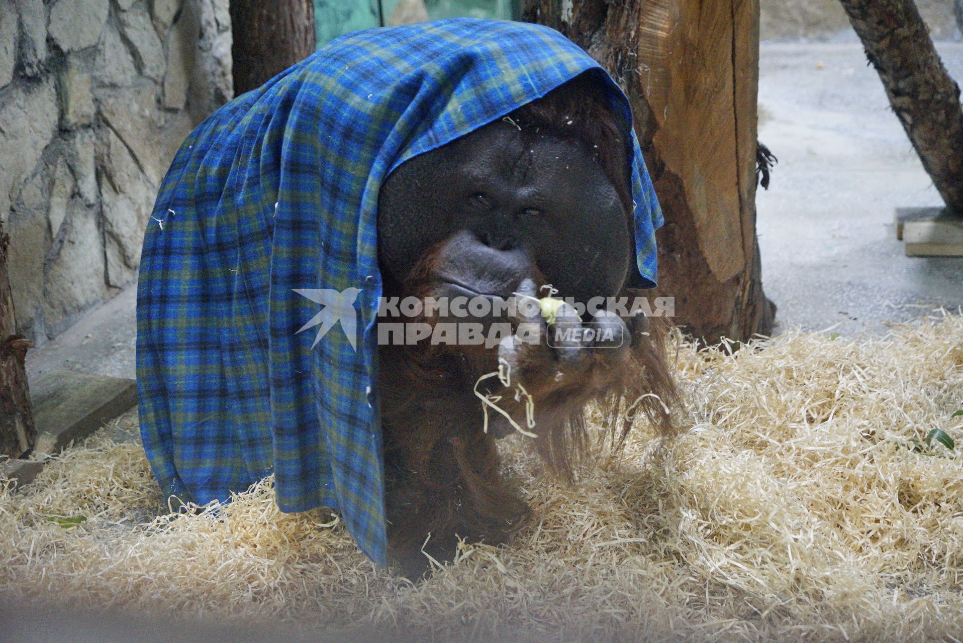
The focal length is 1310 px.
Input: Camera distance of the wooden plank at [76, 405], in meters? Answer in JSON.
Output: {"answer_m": 2.509}
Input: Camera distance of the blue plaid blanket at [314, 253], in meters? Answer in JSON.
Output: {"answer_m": 1.861}
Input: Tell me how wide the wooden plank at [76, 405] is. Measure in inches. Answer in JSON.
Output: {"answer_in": 5.2}
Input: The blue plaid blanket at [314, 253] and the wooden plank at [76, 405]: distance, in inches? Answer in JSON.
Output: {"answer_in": 34.6}
